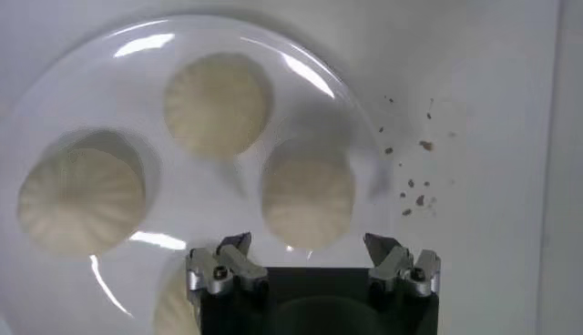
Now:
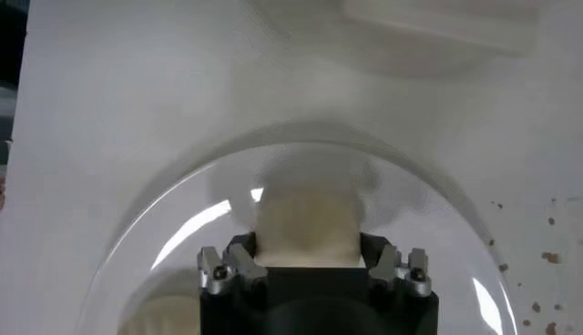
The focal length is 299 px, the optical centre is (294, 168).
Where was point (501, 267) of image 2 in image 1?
[387, 150]
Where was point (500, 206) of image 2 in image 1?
[391, 100]
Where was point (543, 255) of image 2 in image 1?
[420, 143]
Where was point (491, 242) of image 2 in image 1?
[381, 129]
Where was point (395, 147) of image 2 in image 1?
[307, 42]
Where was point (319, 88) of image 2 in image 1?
out of view
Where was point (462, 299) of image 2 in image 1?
[353, 171]
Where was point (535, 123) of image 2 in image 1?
[424, 34]
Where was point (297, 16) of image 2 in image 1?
out of view
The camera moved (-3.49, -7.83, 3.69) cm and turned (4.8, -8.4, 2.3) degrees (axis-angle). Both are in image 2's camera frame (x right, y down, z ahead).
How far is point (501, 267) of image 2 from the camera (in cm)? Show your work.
Match in image 1: (387, 150)
Lens distortion: small
Corrected for the turn = (387, 150) rotated by (-4.8, 8.4, -2.3) degrees = (437, 170)
Shift in y = 170 - 267 = -97 px
Pixels from centre = 170 - 168 = 2 px
Depth = (focal length × move down - pixels from centre × move ahead) / shift = (299 × (-7.83) - 2 × 3.69) / (-97) = (-2341.17 - 7.38) / (-97) = -2348.55 / (-97) = 24.2 cm
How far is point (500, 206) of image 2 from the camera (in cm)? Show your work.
Match in image 1: (391, 100)
Lens distortion: small
Corrected for the turn = (391, 100) rotated by (-4.8, 8.4, -2.3) degrees = (438, 118)
Shift in y = 118 - 206 = -88 px
Pixels from centre = 118 - 168 = -50 px
Depth = (focal length × move down - pixels from centre × move ahead) / shift = (299 × (-7.83) - (-50) × 3.69) / (-88) = (-2341.17 - (-184.5)) / (-88) = -2156.67 / (-88) = 24.5 cm
